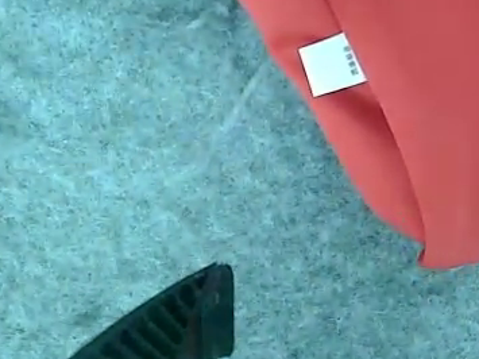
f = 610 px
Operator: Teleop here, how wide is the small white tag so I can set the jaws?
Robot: 1.4cm
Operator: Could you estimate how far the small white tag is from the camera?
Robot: 17.0cm
